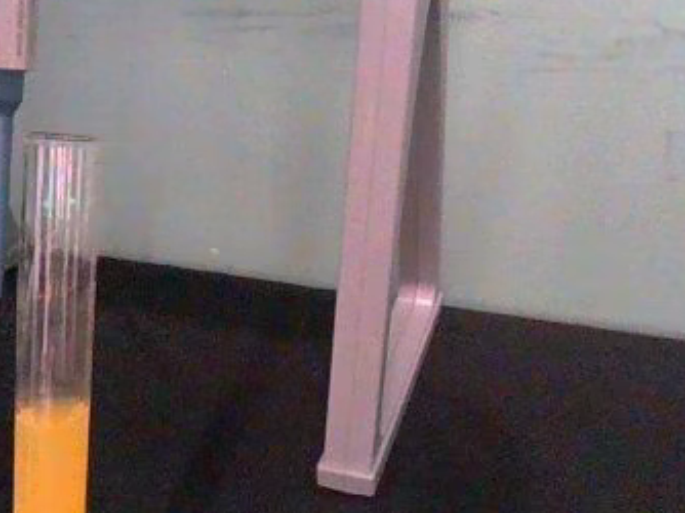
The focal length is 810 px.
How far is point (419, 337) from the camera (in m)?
0.43
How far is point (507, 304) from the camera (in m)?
0.47
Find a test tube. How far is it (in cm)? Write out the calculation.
Location: (58, 253)
Edges: (18, 389), (89, 391)
Span in pixels = √((89 - 18)² + (391 - 389)²) = 71 px
True span ≈ 1.8 cm
Depth = focal length · true span / span in pixels = 810 · 1.8 / 71 = 20.5 cm
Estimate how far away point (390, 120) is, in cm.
29.4
